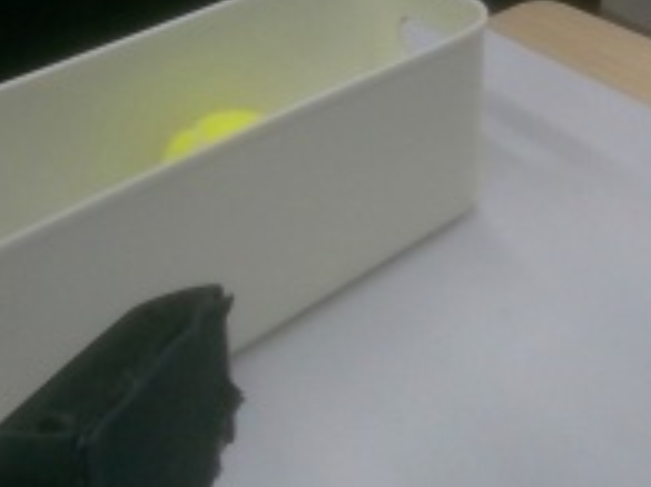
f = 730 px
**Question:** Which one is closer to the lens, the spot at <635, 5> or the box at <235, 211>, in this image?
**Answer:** box at <235, 211>

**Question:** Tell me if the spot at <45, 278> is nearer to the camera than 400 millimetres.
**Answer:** Yes.

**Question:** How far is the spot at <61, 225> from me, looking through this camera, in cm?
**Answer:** 22.3

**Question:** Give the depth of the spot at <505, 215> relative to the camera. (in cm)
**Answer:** 33.3

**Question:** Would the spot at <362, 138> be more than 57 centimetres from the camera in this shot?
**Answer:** No.

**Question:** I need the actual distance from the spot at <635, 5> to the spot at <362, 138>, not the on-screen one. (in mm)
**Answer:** 1955

